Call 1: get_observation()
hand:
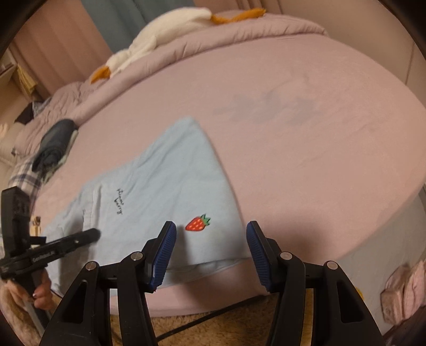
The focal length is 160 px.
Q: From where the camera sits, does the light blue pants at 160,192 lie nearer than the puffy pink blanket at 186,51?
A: Yes
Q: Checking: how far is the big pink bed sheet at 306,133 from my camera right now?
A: About 0.172 meters
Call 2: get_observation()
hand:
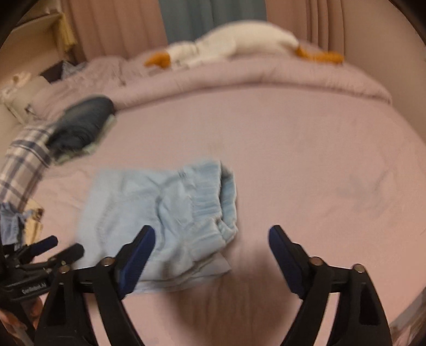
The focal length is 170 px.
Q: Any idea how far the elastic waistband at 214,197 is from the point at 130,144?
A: About 0.299 meters
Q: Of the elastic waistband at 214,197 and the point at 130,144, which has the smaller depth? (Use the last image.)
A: The elastic waistband at 214,197
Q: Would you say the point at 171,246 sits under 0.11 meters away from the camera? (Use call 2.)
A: No
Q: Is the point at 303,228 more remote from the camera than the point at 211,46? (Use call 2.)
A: No
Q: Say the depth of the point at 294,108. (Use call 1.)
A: About 0.197 meters
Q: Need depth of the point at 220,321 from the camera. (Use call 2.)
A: About 0.132 meters
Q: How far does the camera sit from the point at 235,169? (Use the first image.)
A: About 0.178 meters
